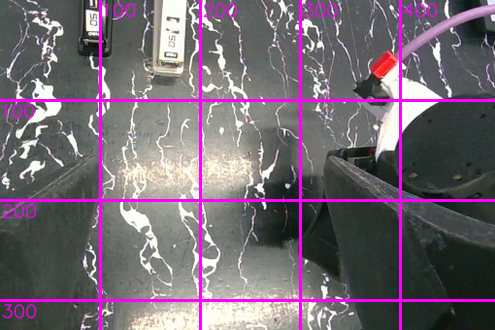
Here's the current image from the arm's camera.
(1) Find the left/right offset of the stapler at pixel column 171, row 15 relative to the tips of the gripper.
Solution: 4.4 cm to the left, roughly.
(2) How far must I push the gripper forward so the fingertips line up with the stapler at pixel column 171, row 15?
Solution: About 23.4 cm along the axis.
